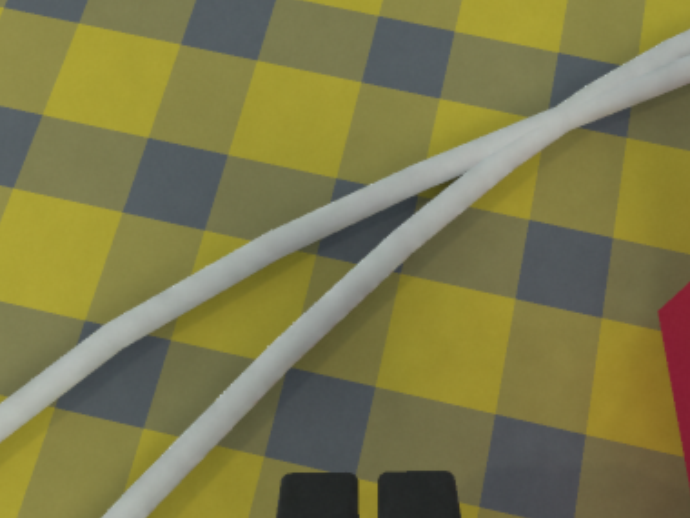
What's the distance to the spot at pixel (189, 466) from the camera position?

15.4 centimetres

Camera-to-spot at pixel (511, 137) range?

17.1 centimetres

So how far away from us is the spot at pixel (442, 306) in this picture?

16.6 centimetres

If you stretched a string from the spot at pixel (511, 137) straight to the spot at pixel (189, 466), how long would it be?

7.9 centimetres

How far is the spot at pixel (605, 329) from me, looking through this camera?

16.5 centimetres

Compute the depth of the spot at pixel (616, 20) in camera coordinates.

18.5 centimetres

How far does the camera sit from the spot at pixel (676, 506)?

15.5 centimetres

